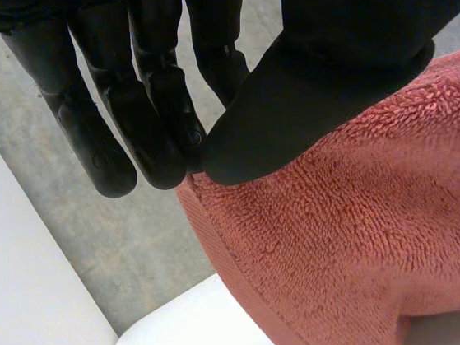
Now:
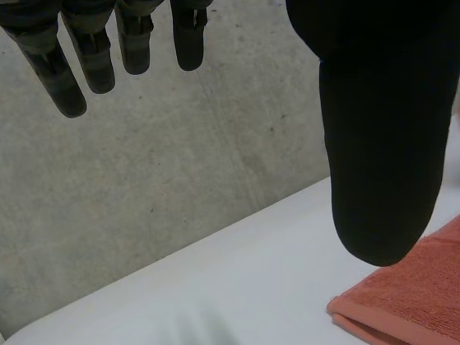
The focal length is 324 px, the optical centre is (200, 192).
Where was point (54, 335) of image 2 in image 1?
[167, 329]
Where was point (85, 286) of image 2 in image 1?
[186, 279]
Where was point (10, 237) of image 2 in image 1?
[110, 236]
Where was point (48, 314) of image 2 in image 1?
[154, 309]
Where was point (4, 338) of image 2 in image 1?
[118, 335]
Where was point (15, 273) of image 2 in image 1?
[119, 271]
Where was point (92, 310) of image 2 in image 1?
[200, 302]
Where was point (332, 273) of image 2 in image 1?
out of view
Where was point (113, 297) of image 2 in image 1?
[219, 287]
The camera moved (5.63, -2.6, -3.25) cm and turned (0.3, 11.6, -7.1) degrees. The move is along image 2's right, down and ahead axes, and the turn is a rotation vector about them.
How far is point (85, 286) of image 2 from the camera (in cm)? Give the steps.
In image 1: (186, 279)
Lens distortion: small
Without the rotation = (186, 279) rotated by (-0.3, -11.6, 7.1) degrees = (108, 277)
Shift in x = 108 - 85 = 23 px
Pixels from centre = 108 - 200 = -92 px
Depth = (focal length * move right - pixels from centre * move ahead) / shift = (324 * 5.63 - (-92) * (-3.25)) / 23 = (1824.12 - 299) / 23 = 1525.12 / 23 = 66.3 cm
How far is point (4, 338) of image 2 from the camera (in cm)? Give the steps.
In image 1: (118, 335)
Lens distortion: small
Without the rotation = (118, 335) rotated by (-0.3, -11.6, 7.1) degrees = (24, 333)
Shift in x = 24 - 4 = 20 px
Pixels from centre = 24 - 200 = -176 px
Depth = (focal length * move right - pixels from centre * move ahead) / shift = (324 * 5.63 - (-176) * (-3.25)) / 20 = (1824.12 - 572) / 20 = 1252.12 / 20 = 62.6 cm
